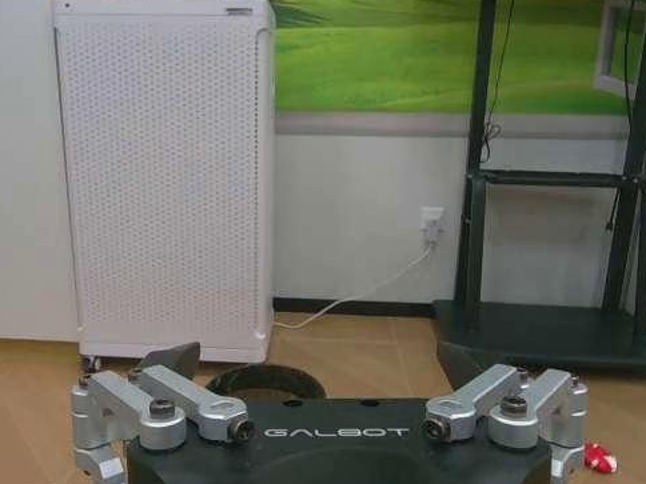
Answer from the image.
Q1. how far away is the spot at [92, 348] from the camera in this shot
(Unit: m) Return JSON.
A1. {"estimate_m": 1.52}

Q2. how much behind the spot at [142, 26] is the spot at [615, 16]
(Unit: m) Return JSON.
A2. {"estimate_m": 0.47}

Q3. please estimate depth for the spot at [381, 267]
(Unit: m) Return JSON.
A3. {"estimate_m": 1.99}

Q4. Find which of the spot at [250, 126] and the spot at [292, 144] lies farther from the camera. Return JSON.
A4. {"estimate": "spot at [292, 144]"}

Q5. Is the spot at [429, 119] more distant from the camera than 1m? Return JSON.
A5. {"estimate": true}

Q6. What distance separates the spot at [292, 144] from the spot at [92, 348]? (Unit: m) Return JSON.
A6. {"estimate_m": 0.95}

